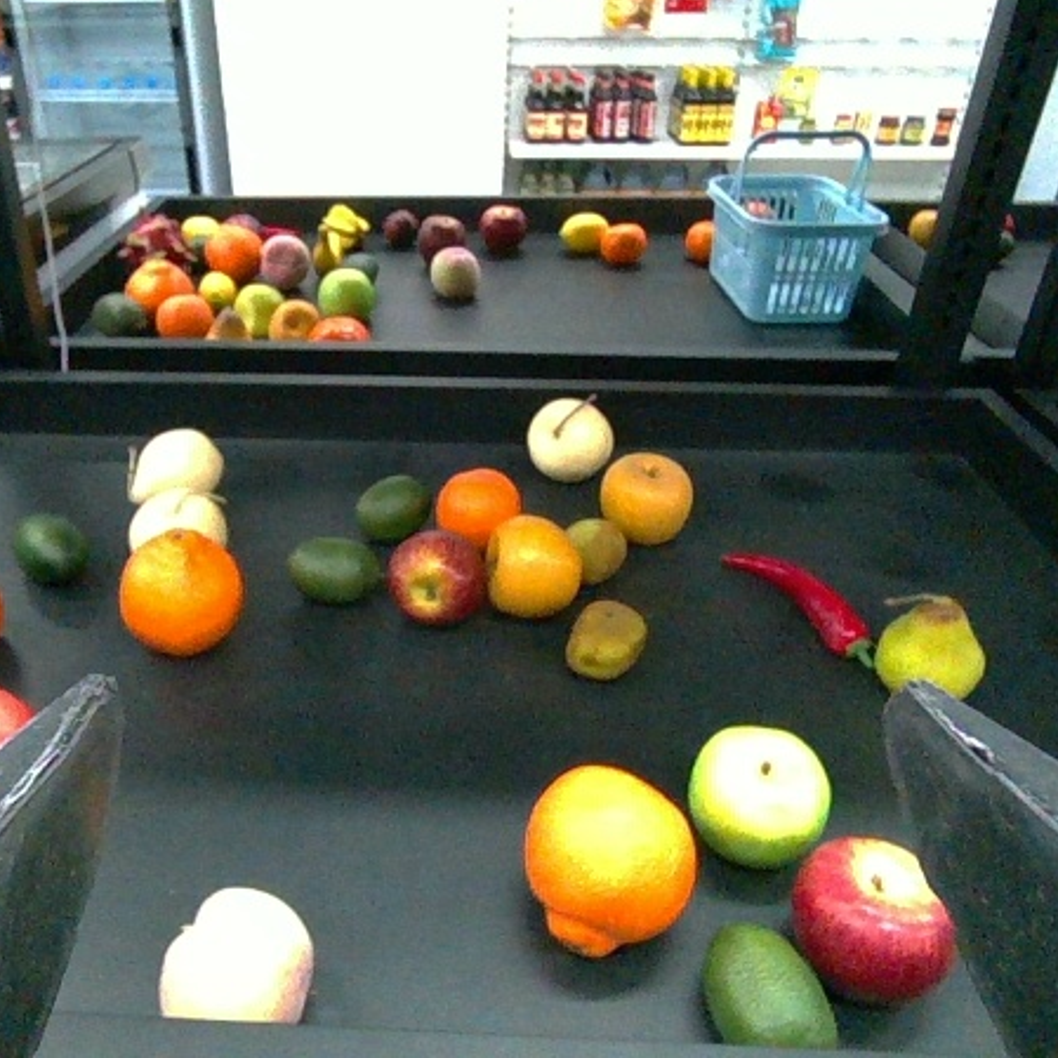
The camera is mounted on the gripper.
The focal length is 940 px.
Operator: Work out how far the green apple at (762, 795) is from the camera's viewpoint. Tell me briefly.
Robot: Its depth is about 56.3 centimetres.
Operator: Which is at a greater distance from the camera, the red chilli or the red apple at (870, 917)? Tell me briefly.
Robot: The red chilli, by depth.
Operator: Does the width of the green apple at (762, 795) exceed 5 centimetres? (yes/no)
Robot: yes
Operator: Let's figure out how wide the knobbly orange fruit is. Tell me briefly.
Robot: About 9.5 centimetres.
